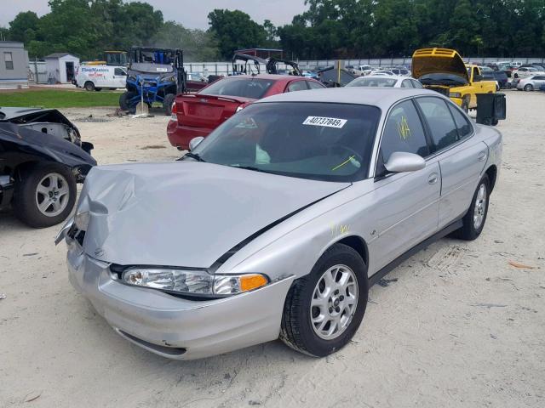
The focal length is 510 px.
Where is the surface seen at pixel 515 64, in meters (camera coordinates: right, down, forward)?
(26.96, -15.53, 56.41)

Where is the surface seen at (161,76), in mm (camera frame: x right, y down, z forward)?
(-3850, -4411, 17625)

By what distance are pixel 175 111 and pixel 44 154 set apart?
11.7 ft

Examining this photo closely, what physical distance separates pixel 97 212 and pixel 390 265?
204 centimetres

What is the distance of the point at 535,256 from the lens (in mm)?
4719

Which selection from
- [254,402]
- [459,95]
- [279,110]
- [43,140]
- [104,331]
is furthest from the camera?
[459,95]

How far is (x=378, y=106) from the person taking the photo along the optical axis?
3.79 m

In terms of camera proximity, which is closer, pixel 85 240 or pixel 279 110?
pixel 85 240

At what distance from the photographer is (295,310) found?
2.75 metres

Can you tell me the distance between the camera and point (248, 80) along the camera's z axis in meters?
9.20

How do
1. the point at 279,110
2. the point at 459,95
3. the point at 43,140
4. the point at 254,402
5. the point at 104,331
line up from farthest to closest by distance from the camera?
1. the point at 459,95
2. the point at 43,140
3. the point at 279,110
4. the point at 104,331
5. the point at 254,402

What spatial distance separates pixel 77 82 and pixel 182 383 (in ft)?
117

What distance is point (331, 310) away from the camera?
302cm

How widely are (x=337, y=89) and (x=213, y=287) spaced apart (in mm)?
2635

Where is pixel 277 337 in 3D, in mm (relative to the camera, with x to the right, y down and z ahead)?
(26, 734, 2801)

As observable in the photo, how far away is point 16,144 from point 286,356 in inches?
141

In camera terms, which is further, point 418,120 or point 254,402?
point 418,120

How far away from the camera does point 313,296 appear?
9.43ft

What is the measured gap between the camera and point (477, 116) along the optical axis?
14203 mm

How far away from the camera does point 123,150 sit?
10070 millimetres

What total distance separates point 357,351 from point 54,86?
4231 cm

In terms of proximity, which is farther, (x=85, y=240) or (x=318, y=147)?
(x=318, y=147)

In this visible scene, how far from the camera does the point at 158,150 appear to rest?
1009 centimetres
